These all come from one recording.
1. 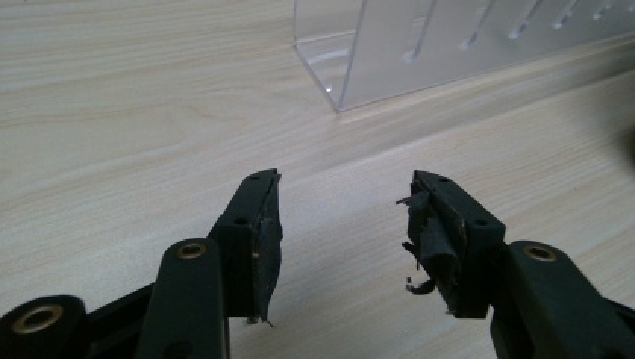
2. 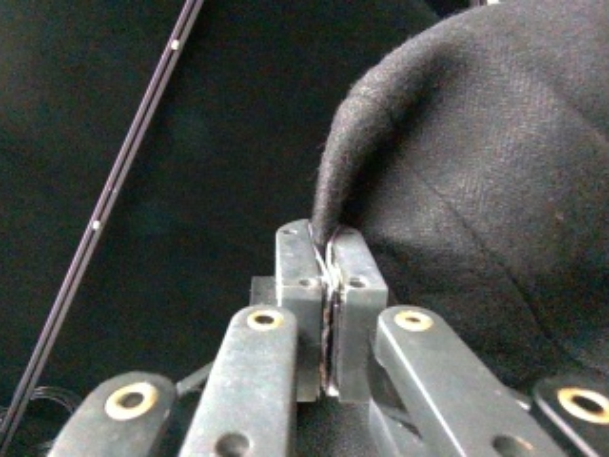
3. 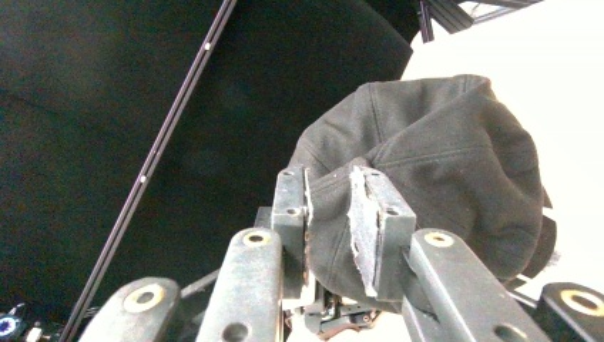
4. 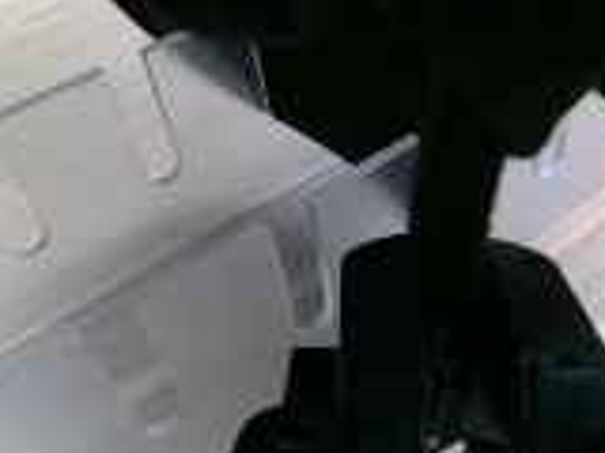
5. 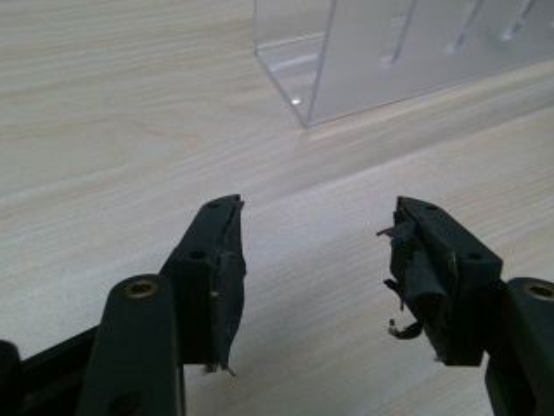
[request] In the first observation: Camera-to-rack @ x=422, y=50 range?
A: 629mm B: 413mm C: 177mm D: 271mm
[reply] C
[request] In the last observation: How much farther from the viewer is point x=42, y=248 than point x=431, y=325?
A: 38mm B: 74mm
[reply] B
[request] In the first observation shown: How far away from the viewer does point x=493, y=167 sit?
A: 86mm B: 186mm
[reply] B
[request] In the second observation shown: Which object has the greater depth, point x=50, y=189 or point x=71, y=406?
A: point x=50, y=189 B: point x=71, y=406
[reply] B
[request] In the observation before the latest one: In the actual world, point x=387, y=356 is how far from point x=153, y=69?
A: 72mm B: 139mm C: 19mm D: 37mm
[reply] B
